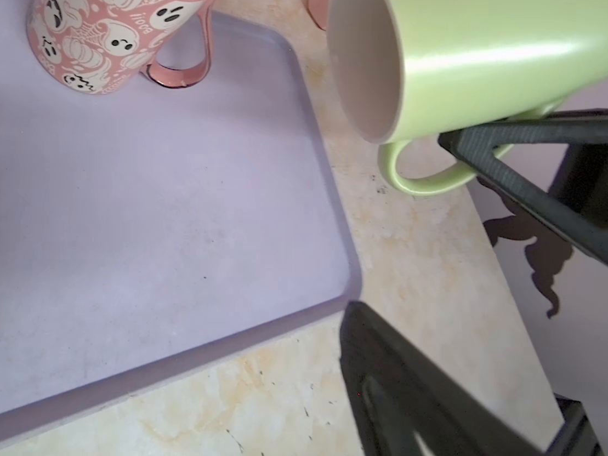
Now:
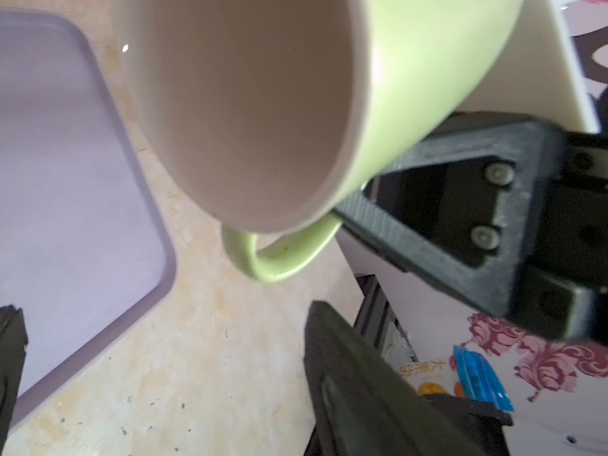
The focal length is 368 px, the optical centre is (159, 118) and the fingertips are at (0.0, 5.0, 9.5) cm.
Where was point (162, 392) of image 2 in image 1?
[339, 396]
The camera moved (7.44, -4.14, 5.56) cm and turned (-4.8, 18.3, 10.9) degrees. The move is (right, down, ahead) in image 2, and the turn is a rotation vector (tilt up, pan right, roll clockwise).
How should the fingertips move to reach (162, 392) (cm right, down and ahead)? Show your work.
In image 1: (339, 396)
Lens distortion: small
Without the rotation = (339, 396) rotated by (4.8, -18.3, -10.9) degrees = (242, 302)
Parallax in y = 302 - 392 = -90 px
Pixels from centre = 302 - 118 = 184 px
Depth = (focal length * move down - pixels from centre * move ahead) / parallax = (368 * (-4.14) - 184 * 5.56) / (-90) = (-1523.52 - 1023.04) / (-90) = -2546.56 / (-90) = 28.3 cm
Right of the camera ≈ 0.2 cm
Down from the camera ≈ 19.8 cm
From the fingertips = (right, down, depth) - fingertips = (0.2, 19.8, 28.3) - (0.0, 5.0, 9.5) = (0.2, 14.8, 18.8) cm
Would the fingertips close on that exact spot? no
